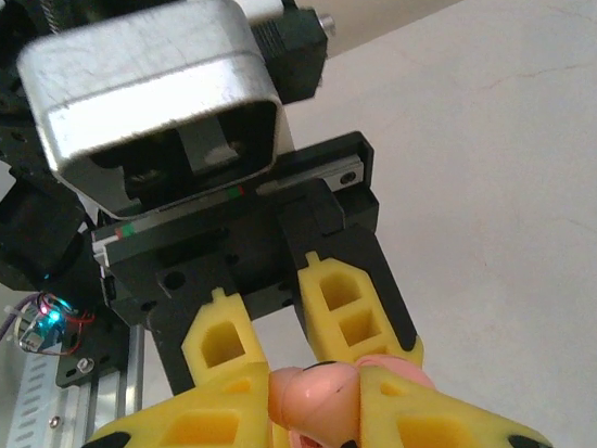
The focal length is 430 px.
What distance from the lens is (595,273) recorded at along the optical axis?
0.288m

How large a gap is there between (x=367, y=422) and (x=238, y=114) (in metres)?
0.058

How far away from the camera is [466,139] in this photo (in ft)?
1.328

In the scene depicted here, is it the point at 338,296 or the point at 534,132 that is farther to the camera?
the point at 534,132

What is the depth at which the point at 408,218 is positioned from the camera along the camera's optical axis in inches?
14.67

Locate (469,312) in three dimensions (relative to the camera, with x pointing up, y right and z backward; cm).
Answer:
(-6.4, 12.4, -30.3)

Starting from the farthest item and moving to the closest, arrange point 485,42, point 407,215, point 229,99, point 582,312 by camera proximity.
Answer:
1. point 485,42
2. point 407,215
3. point 582,312
4. point 229,99

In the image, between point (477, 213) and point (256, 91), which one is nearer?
point (256, 91)

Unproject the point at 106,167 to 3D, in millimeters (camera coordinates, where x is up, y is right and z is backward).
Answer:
(10, -35, -80)

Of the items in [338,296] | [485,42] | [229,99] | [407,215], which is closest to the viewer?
[229,99]

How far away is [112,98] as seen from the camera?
0.075 metres

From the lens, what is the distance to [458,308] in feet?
1.008

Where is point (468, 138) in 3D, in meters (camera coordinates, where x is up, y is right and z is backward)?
(0.082, 0.163, -0.405)

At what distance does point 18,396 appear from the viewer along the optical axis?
40.2 cm

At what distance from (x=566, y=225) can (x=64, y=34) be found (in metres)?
0.345

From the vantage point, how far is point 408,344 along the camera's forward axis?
0.119 meters

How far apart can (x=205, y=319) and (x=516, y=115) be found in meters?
0.389

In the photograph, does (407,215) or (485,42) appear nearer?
(407,215)

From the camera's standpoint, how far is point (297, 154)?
0.147 m

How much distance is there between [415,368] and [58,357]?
1.369 feet

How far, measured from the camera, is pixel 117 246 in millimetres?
128

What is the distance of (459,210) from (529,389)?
0.500 ft

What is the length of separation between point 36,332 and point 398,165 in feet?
1.278
